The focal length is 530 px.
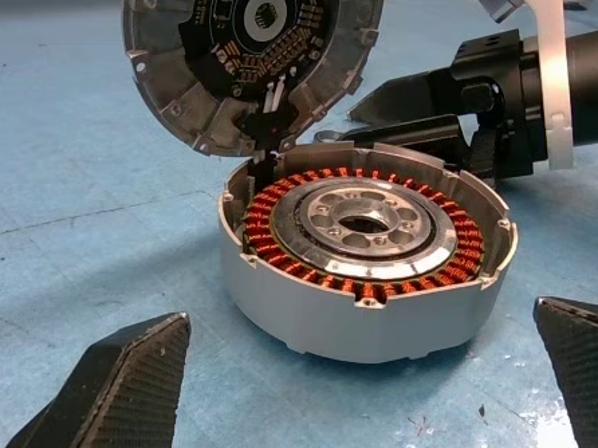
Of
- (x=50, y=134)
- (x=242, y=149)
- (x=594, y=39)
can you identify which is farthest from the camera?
(x=50, y=134)

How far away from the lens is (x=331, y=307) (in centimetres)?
13.7

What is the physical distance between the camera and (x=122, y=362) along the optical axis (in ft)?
0.26

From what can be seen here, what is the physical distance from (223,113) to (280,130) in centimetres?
2.3

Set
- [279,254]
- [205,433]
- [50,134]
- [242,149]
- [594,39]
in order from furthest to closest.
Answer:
[50,134], [594,39], [242,149], [279,254], [205,433]

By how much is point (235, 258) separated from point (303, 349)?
3.2cm

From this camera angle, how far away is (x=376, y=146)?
20.5 cm

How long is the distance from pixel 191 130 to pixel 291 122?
0.04m

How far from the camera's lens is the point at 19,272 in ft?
0.59

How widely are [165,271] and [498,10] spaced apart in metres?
0.17

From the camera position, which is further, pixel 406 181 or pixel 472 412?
pixel 406 181

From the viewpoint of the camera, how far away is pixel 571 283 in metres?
0.20

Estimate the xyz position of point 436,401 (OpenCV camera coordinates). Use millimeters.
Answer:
(39, 51, 148)

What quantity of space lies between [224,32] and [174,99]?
0.03 m

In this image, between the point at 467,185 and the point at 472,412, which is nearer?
the point at 472,412

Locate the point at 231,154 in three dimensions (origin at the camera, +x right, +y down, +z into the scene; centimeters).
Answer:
(-2.3, -2.4, 18.4)

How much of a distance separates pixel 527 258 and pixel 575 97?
2.71 inches

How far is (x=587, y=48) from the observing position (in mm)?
213

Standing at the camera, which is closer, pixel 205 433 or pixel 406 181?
pixel 205 433

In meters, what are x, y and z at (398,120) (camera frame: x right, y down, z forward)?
(0.051, -0.053, 0.272)

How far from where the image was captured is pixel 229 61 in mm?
169

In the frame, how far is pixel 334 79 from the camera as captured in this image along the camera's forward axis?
0.20 metres

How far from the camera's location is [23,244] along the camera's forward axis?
0.628 ft
